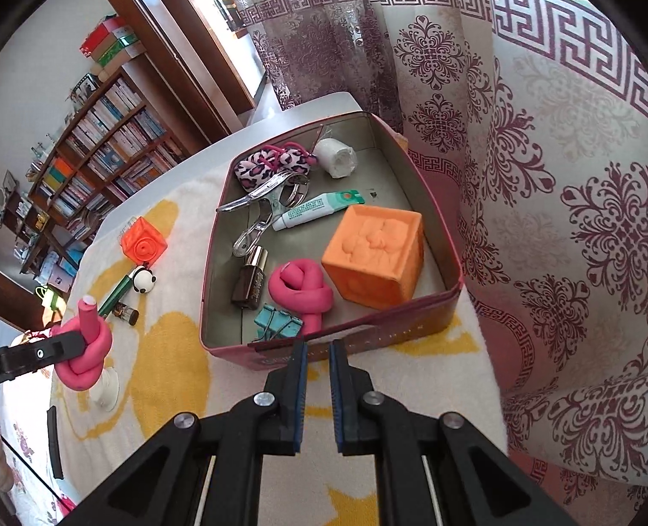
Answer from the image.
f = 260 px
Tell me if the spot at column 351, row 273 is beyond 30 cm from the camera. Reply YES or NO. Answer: NO
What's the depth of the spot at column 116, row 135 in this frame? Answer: around 104.7 cm
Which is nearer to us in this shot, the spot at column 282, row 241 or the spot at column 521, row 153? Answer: the spot at column 521, row 153
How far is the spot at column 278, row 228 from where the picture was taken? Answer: around 26.5 cm
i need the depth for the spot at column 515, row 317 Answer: around 31.0 cm
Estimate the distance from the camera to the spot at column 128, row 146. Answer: around 114.0 cm
